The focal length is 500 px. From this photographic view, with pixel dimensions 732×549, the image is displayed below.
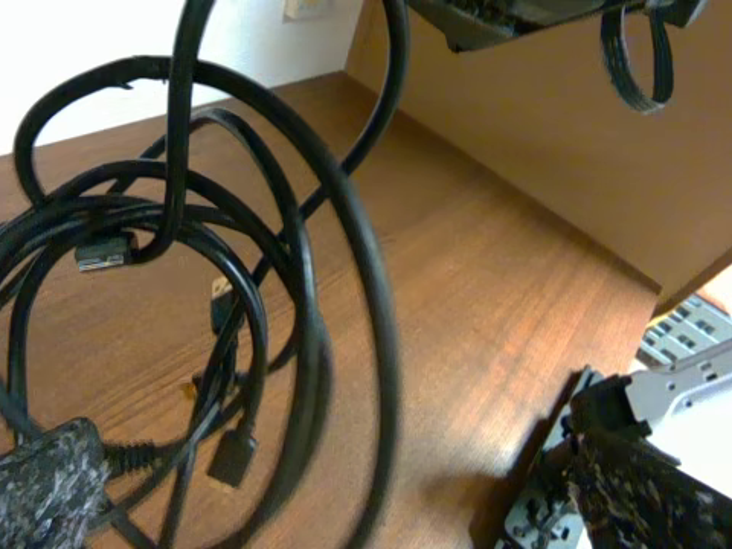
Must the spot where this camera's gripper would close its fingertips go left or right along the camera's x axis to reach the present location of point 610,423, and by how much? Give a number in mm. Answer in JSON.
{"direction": "right", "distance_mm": 223}

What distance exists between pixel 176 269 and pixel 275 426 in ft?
0.768

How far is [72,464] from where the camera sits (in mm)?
83

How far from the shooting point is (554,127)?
927mm

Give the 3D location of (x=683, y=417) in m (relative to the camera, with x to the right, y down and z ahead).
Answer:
(0.262, 0.118, 0.414)

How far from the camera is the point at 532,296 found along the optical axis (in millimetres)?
794

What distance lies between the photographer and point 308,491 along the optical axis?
47.0cm

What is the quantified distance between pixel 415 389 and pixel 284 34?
701 millimetres

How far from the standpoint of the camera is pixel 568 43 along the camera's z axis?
2.796 ft

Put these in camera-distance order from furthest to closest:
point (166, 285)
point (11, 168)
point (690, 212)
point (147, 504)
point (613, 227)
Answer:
point (613, 227), point (690, 212), point (11, 168), point (166, 285), point (147, 504)

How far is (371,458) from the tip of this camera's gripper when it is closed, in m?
0.448

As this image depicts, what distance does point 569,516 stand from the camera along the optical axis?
1.683ft

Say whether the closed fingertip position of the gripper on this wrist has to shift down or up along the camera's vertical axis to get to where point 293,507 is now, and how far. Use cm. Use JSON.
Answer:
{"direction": "down", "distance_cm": 18.2}

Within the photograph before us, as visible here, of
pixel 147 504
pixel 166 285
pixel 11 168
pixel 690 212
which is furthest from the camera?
pixel 690 212

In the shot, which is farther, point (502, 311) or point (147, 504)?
point (502, 311)

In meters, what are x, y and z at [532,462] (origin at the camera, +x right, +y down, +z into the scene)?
(0.186, 0.210, 0.555)

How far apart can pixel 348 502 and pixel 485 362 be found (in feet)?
0.908

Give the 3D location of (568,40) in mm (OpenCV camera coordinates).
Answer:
(343, -398, 850)

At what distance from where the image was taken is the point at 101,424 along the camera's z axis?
0.449 meters

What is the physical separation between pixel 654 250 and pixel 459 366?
0.521 m

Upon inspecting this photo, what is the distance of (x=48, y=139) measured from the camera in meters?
0.673

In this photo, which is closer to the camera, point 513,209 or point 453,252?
point 453,252

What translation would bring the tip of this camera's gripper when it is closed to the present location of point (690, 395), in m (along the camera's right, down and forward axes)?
(0.270, 0.065, 0.316)

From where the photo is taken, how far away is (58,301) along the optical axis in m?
0.519

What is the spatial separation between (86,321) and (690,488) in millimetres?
562

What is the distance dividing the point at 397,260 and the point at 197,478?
0.416m

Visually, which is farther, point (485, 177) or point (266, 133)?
point (485, 177)
